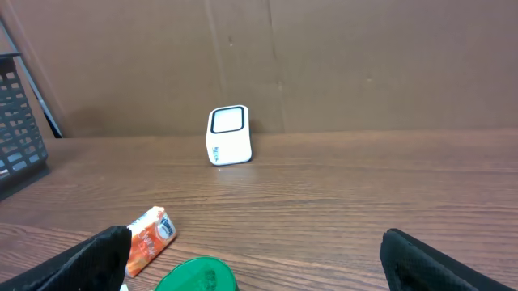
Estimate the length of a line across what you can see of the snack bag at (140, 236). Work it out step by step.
True size ≈ 5.2 cm
Opposite edges: (129, 225), (157, 253)
Size in pixels = √((157 - 129)² + (253 - 225)²) = 40 px
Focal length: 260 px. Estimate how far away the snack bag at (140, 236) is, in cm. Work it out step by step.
Depth = focal length × true size / size in pixels = 260 × 5.2 / 40 = 33.8 cm
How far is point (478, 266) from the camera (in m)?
0.265
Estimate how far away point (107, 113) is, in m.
0.823
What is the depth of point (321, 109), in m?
0.599
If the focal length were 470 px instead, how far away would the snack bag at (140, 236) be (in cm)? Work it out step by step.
Depth = focal length × true size / size in pixels = 470 × 5.2 / 40 = 61.1 cm
